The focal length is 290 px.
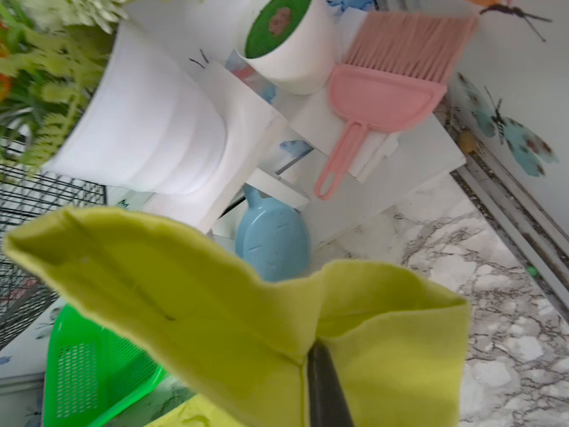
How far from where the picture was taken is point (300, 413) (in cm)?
7.0

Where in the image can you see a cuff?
[193,286]

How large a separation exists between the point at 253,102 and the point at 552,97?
240mm

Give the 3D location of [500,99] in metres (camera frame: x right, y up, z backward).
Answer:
(0.220, 0.109, -0.279)

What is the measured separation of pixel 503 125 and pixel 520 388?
0.262 meters

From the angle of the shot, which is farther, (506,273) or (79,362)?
(79,362)

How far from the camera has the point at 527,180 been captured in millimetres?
343

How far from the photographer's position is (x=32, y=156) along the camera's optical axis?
16.9 cm

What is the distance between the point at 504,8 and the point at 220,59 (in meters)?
0.281

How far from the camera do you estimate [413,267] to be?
0.375 meters

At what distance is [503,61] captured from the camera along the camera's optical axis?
23.7 cm

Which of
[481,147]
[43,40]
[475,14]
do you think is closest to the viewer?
[43,40]

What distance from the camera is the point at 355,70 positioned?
28.8 centimetres

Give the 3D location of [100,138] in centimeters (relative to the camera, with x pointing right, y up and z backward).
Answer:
(-11.6, 4.5, -18.3)

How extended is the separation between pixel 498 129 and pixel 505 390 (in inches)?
10.63

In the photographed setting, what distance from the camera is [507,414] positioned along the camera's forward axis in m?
0.293

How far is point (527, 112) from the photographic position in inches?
9.82
